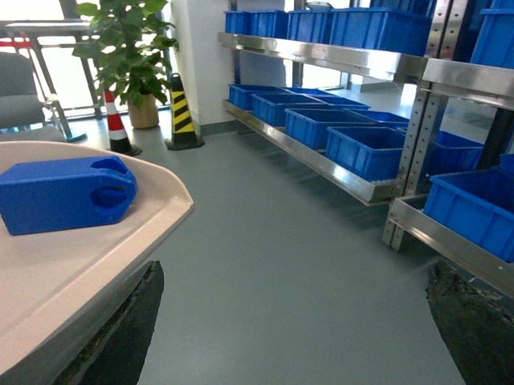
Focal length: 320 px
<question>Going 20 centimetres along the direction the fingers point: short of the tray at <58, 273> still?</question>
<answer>No</answer>
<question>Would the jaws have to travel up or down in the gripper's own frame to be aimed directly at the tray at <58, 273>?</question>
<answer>Down</answer>
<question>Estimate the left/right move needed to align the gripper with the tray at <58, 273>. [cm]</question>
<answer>Left: 15.2 centimetres</answer>
